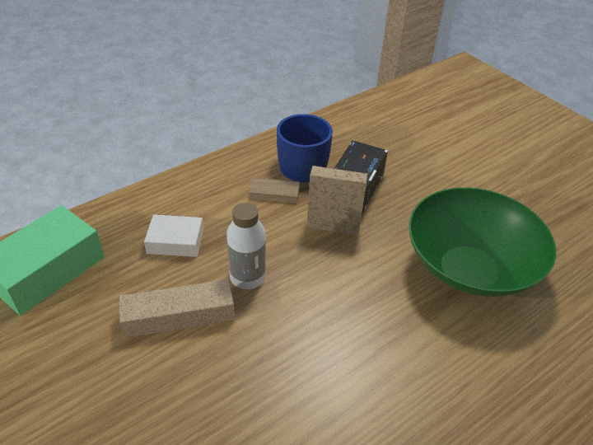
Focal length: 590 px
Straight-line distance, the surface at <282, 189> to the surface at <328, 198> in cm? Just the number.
10
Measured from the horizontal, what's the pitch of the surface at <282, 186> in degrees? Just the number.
0
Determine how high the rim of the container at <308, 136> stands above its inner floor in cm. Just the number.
7
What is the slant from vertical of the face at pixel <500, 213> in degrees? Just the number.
35
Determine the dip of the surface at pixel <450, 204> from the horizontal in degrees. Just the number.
56
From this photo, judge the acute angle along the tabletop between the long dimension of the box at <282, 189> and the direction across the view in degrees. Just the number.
6
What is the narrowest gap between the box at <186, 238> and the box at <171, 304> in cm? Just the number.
7
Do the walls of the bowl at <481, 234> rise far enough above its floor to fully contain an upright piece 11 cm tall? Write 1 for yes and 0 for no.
0
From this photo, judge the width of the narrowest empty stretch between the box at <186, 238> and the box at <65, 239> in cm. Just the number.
5
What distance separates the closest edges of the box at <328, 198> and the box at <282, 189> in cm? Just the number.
3
